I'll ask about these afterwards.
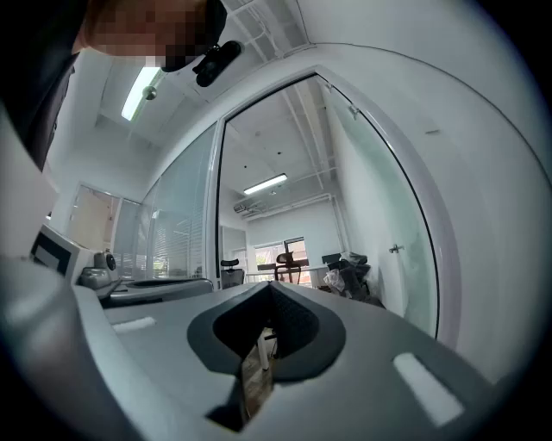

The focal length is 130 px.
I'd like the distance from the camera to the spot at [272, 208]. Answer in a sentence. From the viewpoint of this photo, the spot at [272, 208] is 4.89 metres away.
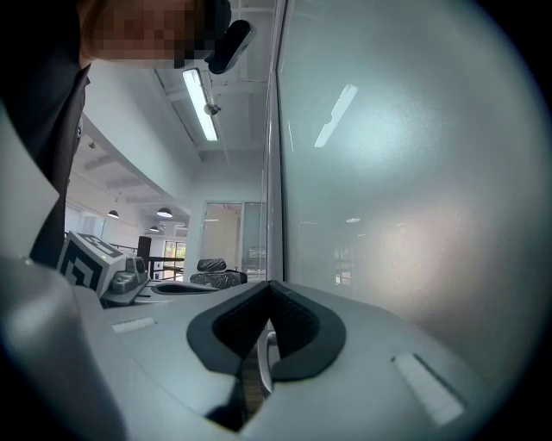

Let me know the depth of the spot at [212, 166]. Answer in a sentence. The spot at [212, 166] appears at a camera distance of 3.33 metres.
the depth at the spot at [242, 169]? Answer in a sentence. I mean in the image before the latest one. The distance from the camera to the spot at [242, 169] is 3.75 metres.
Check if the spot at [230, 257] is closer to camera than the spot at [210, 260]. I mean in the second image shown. No.
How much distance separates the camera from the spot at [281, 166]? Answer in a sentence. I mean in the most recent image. Relative to the camera, the spot at [281, 166] sits at a depth of 0.37 metres.
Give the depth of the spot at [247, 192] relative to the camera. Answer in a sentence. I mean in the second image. Relative to the camera, the spot at [247, 192] sits at a depth of 3.37 metres.
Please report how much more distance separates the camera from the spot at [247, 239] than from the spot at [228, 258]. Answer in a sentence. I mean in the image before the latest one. Along the optical axis, the spot at [247, 239] is offset behind the spot at [228, 258] by 1.16 metres.
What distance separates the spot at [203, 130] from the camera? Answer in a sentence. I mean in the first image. The distance between the camera and the spot at [203, 130] comes out to 1.17 metres.
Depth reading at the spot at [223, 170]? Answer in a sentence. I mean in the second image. The spot at [223, 170] lies at roughly 3.36 metres from the camera.
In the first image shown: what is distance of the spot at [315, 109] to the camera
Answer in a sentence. From where the picture was taken, the spot at [315, 109] is about 1.88 metres away.
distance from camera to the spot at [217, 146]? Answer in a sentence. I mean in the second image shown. Seen from the camera, the spot at [217, 146] lies at a depth of 3.03 metres.
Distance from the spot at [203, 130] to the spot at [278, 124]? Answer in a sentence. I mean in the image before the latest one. The direct distance between the spot at [278, 124] and the spot at [203, 130] works out to 1.86 metres.
